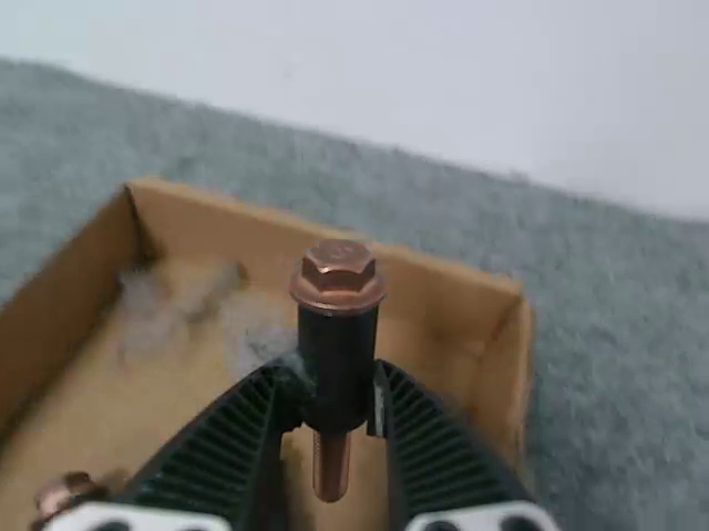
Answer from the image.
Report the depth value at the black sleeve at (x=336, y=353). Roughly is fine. 111 millimeters
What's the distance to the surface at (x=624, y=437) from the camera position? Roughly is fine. 188 millimeters
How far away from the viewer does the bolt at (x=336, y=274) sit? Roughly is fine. 103 millimeters
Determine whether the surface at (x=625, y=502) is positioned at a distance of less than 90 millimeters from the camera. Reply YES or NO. NO
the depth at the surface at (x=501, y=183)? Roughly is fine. 281 millimeters
